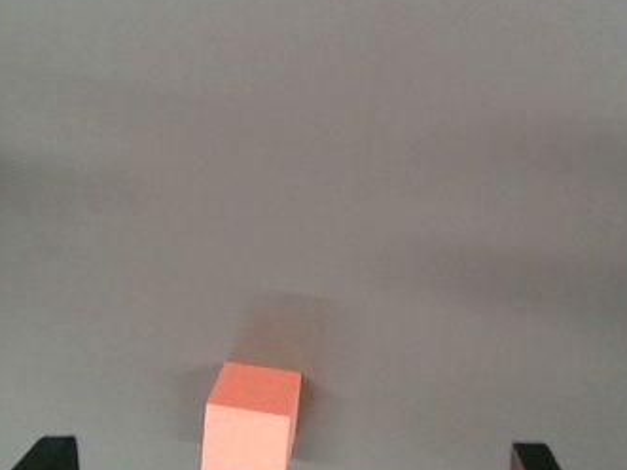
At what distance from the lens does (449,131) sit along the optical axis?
0.49 meters

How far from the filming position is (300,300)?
55.1 cm

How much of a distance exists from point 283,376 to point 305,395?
0.03 meters

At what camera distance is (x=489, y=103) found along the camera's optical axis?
1.581ft

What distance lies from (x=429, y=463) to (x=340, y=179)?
0.803ft

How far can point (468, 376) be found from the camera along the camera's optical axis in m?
0.56

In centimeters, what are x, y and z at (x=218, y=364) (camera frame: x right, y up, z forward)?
(-7.3, -10.0, 58.0)

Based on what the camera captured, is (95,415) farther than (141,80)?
Yes

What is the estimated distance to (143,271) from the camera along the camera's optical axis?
1.828 feet

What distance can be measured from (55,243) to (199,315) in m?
0.12

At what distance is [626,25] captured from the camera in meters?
0.45

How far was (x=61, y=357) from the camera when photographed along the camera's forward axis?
0.59 meters

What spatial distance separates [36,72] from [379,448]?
0.38 m

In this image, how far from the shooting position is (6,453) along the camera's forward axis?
0.63 m

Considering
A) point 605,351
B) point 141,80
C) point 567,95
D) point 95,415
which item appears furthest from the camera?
point 95,415

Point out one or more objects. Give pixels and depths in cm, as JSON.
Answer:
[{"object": "orange block", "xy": [252, 423], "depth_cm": 52.6}]

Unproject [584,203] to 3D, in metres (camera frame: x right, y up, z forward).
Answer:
(0.188, 0.022, 0.499)

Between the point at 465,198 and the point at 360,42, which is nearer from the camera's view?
the point at 360,42
